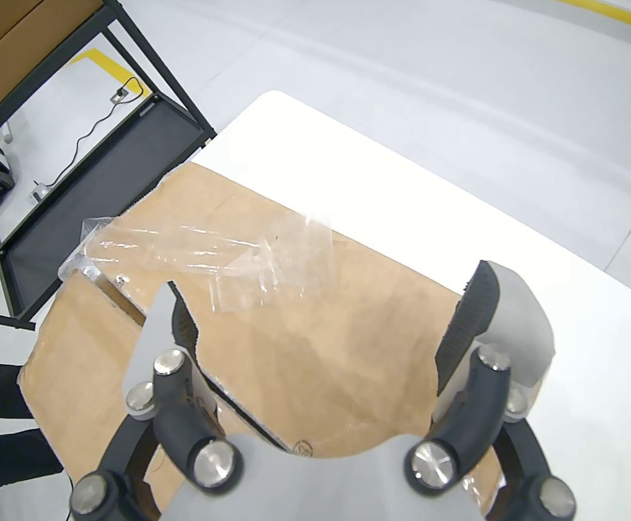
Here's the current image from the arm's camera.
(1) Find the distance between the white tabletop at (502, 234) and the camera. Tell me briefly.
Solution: Around 0.327 m.
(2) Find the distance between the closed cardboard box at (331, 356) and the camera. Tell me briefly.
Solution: Around 0.176 m.
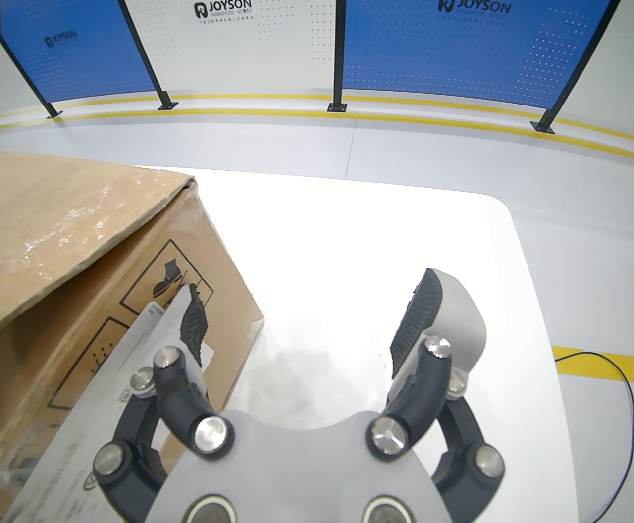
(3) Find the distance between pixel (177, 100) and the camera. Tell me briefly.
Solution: Around 2.025 m.
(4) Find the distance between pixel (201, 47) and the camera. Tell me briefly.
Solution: Around 1.644 m.
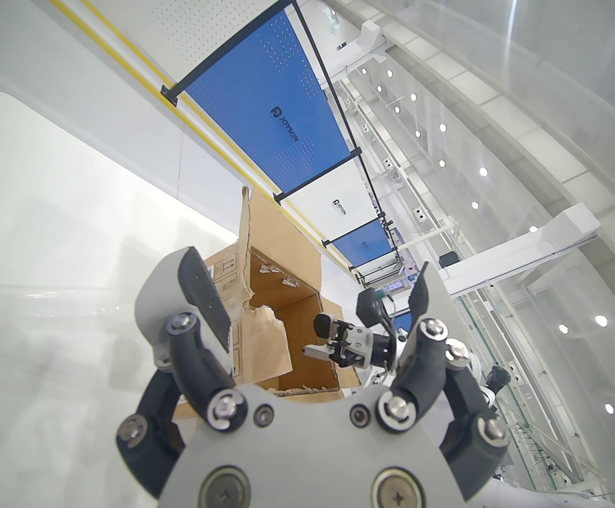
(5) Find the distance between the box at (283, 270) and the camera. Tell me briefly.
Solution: Around 0.489 m.
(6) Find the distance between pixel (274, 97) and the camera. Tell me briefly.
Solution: Around 1.928 m.
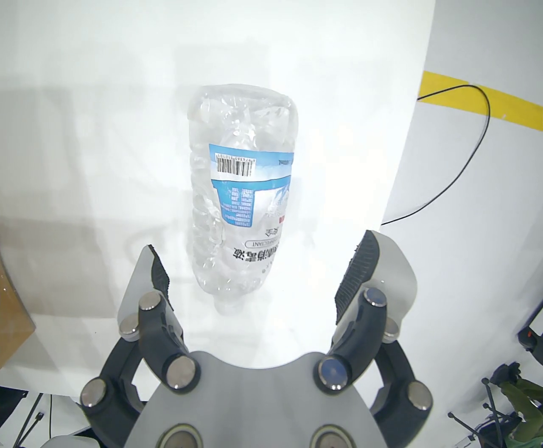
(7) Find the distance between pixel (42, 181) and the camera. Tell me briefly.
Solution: Around 0.164 m.
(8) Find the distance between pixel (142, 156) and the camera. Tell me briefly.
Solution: Around 0.164 m.
